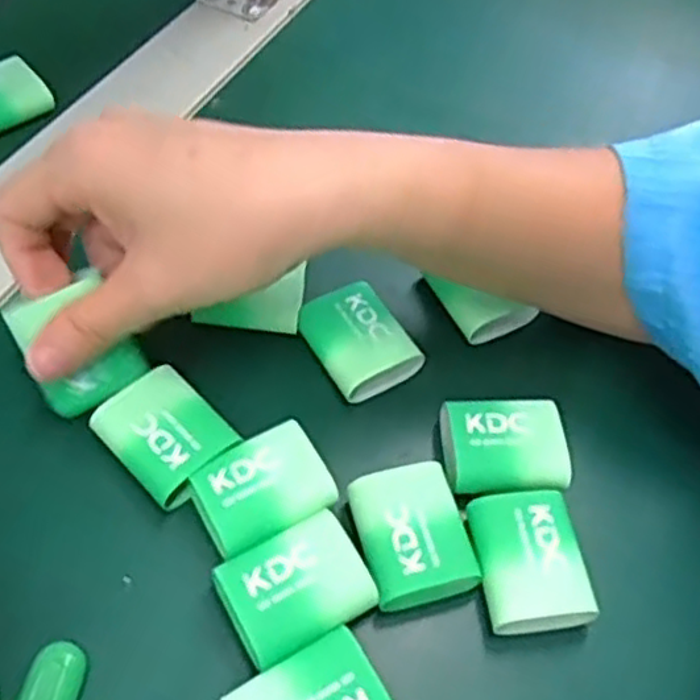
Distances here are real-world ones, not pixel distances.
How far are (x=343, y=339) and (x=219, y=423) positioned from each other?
56 mm

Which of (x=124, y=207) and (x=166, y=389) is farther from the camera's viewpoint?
(x=166, y=389)

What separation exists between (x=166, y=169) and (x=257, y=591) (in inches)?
5.14

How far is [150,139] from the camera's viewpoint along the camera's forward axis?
9.94 inches

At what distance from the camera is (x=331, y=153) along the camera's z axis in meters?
0.258

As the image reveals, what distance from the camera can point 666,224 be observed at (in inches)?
10.83

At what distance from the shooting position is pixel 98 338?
0.886 feet

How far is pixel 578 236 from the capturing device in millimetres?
280

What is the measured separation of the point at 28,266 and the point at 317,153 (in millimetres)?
105

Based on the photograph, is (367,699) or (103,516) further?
(103,516)

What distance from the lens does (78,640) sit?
0.257 m

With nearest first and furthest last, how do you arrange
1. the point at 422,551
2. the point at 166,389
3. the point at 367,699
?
the point at 367,699 < the point at 422,551 < the point at 166,389

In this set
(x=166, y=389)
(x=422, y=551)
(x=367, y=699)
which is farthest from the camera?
(x=166, y=389)

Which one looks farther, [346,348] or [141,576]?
[346,348]

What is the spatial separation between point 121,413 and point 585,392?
6.96 inches

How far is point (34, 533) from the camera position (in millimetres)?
276

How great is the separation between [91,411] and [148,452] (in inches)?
1.09

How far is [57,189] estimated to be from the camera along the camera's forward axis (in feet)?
0.843

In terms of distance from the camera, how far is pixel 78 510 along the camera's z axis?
0.282 metres

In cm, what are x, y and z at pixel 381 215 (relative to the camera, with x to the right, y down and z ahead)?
(1.0, -4.3, 26.1)

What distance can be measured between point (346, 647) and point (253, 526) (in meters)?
0.047

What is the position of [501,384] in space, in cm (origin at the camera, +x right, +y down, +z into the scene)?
(6.1, 1.4, 33.1)

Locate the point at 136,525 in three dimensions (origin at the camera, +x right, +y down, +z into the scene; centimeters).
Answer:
(-7.1, 5.8, 28.2)
